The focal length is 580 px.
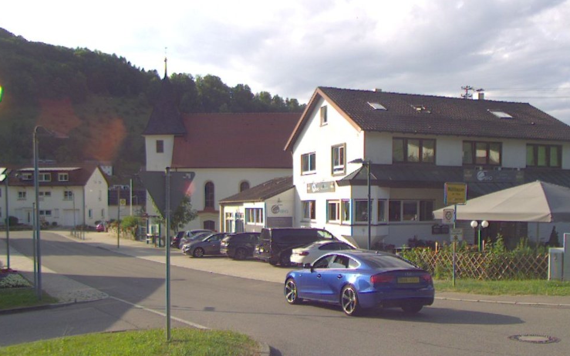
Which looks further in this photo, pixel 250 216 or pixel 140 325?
pixel 250 216

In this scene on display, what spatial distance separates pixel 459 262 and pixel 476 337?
44.2 feet

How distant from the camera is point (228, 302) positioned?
1412 cm

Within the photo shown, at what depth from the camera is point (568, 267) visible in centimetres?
1885

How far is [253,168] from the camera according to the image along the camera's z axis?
64.3m

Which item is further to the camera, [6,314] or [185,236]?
[185,236]

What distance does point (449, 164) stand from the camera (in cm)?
3346

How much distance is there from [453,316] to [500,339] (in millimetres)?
2560

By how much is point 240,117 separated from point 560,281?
54.3m

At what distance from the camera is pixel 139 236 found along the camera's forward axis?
55.1m

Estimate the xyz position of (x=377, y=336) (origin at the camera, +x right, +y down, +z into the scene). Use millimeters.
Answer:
(1470, 2422, 9045)

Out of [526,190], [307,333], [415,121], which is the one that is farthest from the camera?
[415,121]

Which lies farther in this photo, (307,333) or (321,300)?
(321,300)

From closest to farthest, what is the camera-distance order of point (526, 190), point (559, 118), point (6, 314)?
1. point (6, 314)
2. point (526, 190)
3. point (559, 118)

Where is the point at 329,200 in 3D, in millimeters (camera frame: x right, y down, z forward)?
(2819, 1375, 36380)

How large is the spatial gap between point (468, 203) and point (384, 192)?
7563mm

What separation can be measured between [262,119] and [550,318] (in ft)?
192

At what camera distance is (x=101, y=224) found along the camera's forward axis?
76.2 metres

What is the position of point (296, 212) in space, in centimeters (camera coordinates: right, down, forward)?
(83, 234, 4006)

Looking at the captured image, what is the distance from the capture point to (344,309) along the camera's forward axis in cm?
1246

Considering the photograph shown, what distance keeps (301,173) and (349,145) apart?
23.2 ft

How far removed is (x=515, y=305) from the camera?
13.2 m

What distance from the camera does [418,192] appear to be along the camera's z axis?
109ft
